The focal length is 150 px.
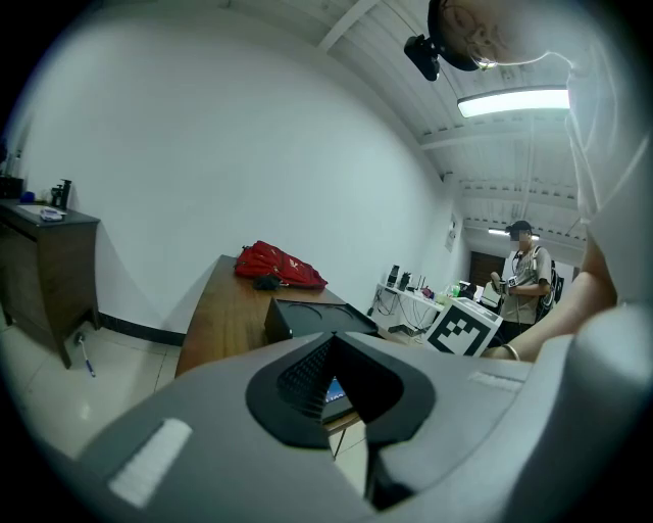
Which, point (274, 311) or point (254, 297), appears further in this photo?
point (254, 297)

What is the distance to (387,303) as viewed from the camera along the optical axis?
1.739 meters

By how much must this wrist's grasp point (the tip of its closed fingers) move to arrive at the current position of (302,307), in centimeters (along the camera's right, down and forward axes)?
(-7.1, 6.3, 25.4)

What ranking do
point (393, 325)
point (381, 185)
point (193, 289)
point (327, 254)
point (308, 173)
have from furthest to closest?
point (393, 325)
point (381, 185)
point (327, 254)
point (308, 173)
point (193, 289)

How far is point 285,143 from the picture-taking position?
2.839 feet

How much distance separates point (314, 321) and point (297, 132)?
3.892ft

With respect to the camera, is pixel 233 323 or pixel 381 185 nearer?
pixel 233 323

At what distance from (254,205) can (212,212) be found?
25.5 centimetres

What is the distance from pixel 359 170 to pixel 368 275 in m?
1.022

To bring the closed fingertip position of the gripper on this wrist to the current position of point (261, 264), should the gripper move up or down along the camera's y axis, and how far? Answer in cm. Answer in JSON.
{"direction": "up", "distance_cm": 3.7}

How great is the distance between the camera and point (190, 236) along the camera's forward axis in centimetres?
71.1

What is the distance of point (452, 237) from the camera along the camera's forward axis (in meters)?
2.325

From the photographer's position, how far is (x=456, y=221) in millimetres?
2313

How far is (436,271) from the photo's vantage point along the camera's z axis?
7.083 feet

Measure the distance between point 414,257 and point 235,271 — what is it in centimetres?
217.1

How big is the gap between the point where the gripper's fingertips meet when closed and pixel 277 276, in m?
0.605

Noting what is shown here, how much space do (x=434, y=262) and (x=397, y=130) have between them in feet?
6.282

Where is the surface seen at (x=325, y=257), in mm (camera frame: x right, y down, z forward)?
(-19, -21, 1244)

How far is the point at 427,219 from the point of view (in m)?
2.042

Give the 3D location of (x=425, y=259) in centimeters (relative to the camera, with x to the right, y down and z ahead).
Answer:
(156.6, -0.9, 223.3)

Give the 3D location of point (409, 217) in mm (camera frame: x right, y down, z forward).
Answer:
(1022, -547, 1770)

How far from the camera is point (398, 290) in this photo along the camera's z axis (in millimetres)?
1531

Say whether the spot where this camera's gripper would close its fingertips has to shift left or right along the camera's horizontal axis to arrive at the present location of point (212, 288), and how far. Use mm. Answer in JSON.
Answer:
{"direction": "left", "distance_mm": 372}

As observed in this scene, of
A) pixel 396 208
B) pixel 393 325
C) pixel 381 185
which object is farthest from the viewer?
pixel 393 325

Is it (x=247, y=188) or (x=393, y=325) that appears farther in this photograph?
(x=393, y=325)

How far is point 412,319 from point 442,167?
8.658 ft

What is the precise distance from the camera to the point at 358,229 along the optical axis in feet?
4.476
